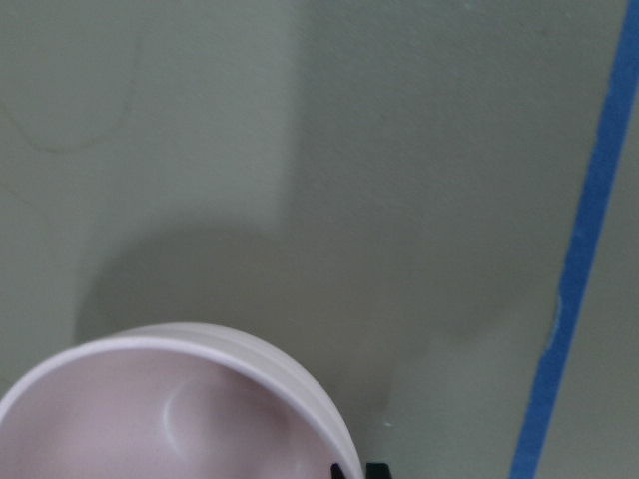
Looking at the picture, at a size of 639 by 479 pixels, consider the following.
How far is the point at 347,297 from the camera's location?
0.649 ft

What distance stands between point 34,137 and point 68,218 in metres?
0.038

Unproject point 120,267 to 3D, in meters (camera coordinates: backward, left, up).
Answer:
(-0.207, 0.089, -0.014)

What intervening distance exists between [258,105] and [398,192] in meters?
0.069

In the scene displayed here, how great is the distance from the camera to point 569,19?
176 mm

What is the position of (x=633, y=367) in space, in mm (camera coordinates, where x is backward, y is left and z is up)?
(-191, -131, -54)

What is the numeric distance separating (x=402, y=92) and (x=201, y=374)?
5.55 inches

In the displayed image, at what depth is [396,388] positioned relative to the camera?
200mm

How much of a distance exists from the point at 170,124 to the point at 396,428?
164 millimetres

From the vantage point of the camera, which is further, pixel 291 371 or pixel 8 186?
pixel 8 186

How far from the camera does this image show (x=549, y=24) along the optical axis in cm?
17.7

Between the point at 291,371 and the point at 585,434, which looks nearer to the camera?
the point at 291,371

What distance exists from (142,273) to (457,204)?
0.460 feet

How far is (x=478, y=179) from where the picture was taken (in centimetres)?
18.7

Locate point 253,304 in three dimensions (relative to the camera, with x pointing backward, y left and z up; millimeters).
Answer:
(-203, 29, -30)

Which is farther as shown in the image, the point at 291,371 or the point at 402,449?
the point at 402,449

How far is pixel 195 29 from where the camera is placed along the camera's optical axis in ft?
0.623

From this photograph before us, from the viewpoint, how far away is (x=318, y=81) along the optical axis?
0.188 m

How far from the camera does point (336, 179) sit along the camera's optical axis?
0.631 feet

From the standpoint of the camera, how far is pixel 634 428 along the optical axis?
7.65 inches

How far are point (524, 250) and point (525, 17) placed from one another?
91 mm
